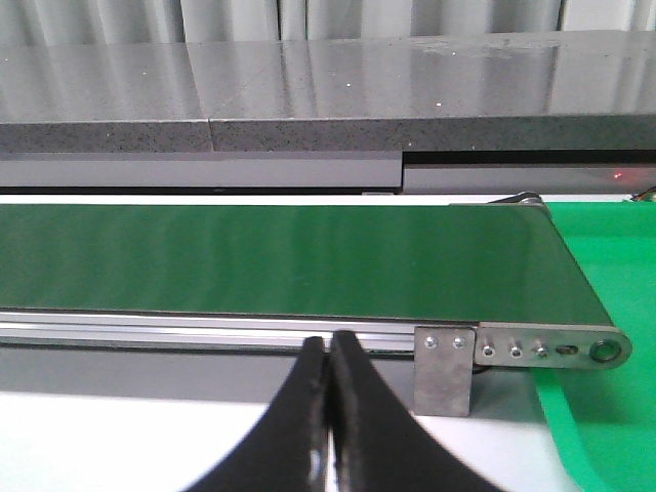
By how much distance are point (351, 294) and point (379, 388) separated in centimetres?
22.9

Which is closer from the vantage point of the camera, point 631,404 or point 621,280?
point 631,404

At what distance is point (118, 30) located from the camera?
118.7 centimetres

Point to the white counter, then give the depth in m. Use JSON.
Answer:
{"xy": [104, 442], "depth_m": 0.311}

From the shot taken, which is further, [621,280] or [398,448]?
[621,280]

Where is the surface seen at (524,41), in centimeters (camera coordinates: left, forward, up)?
(-38.1, 97.4, 36.8)

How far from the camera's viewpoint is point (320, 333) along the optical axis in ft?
0.97

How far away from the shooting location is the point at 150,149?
60.0 centimetres

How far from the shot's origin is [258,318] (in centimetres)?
30.1

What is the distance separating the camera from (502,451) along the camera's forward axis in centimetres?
29.3

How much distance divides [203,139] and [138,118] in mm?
83

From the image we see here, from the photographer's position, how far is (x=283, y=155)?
59.8cm

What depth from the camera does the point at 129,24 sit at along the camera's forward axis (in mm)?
1186

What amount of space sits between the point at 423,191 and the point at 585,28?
735 millimetres

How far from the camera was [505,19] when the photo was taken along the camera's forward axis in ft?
3.61

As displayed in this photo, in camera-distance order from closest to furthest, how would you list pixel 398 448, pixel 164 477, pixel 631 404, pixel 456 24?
pixel 398 448, pixel 164 477, pixel 631 404, pixel 456 24

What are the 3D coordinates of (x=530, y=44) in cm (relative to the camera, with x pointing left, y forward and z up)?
(-37.7, 93.4, 34.8)

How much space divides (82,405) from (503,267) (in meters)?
0.29
